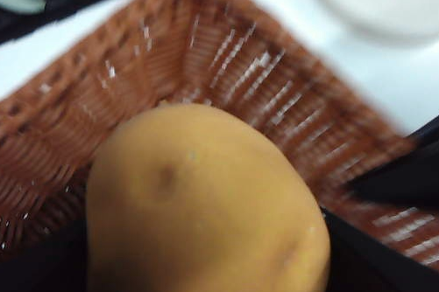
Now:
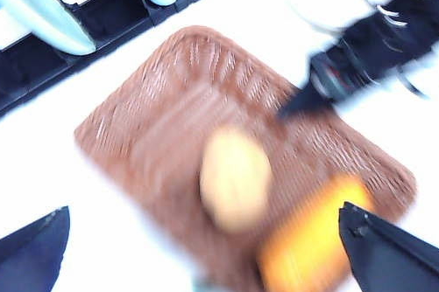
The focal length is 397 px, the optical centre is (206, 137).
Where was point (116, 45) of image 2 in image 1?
[75, 9]
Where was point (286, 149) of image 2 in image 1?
hidden
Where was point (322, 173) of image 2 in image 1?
hidden
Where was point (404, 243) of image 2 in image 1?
on the gripper
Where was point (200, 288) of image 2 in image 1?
out of view
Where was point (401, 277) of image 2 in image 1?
on the gripper
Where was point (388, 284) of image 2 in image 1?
on the gripper
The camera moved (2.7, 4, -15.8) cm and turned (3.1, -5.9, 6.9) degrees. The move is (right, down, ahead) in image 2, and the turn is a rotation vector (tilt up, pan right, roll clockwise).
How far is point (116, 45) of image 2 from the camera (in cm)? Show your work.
Same point in image 1: (75, 9)
Lens distortion: small
Corrected for the turn = (75, 9) rotated by (-3.1, 5.9, -6.9) degrees = (108, 49)
Disparity in x = 108 - 116 = -8 px, too small to triangulate
Depth by eye: about 62.0 cm
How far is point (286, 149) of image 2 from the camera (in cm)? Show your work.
Same point in image 1: hidden, so can't triangulate
Depth by eye: about 48.9 cm
